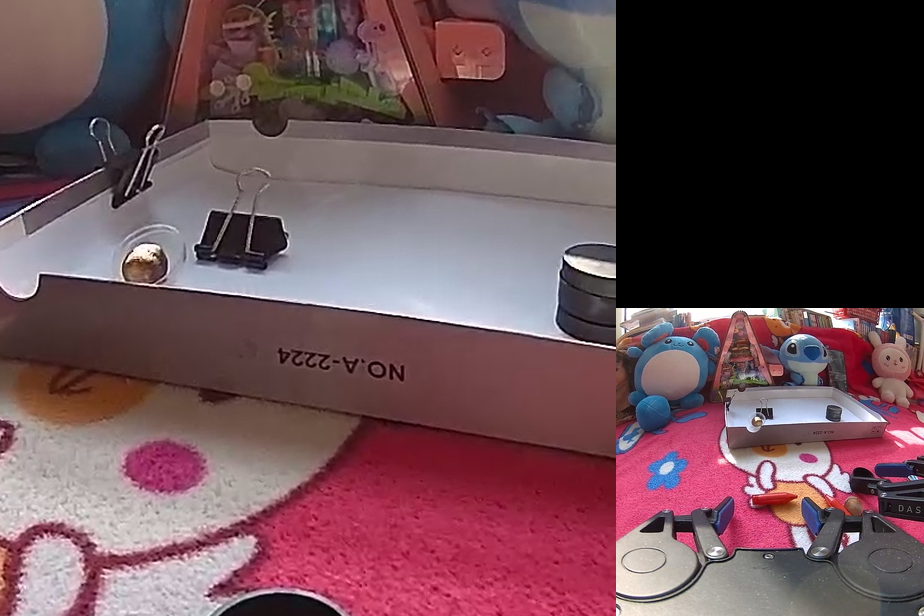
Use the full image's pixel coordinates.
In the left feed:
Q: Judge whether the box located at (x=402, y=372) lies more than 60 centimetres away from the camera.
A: no
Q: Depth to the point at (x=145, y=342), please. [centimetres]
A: 25.9 centimetres
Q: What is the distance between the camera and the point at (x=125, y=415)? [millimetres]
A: 250 millimetres
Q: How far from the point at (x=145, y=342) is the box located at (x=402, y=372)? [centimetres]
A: 8.1 centimetres
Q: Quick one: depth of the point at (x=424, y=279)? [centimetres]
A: 33.1 centimetres
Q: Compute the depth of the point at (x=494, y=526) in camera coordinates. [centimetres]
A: 20.0 centimetres
